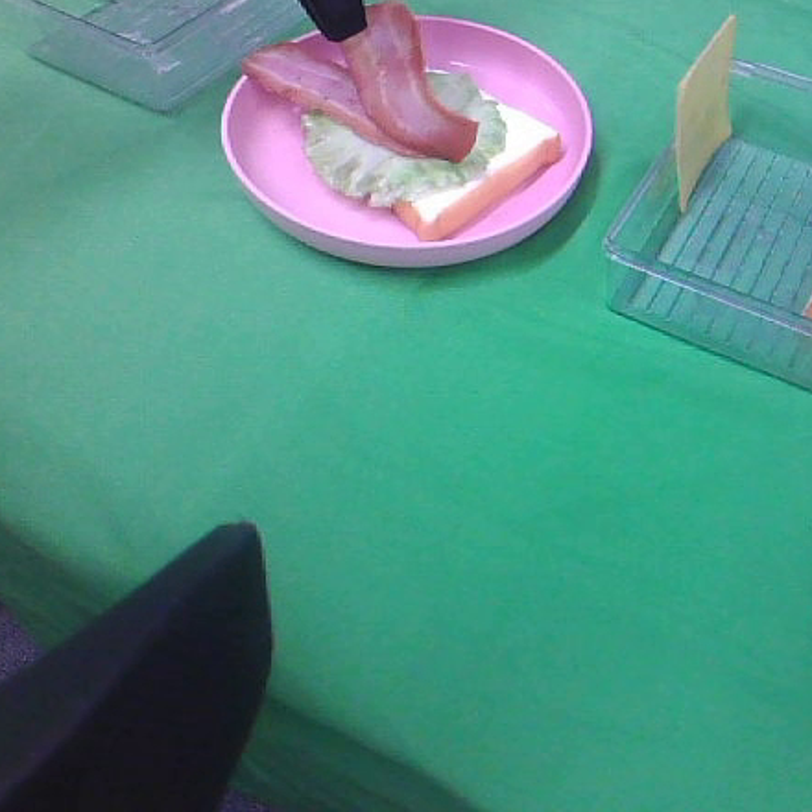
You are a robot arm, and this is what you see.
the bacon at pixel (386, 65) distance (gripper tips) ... 43.4 cm
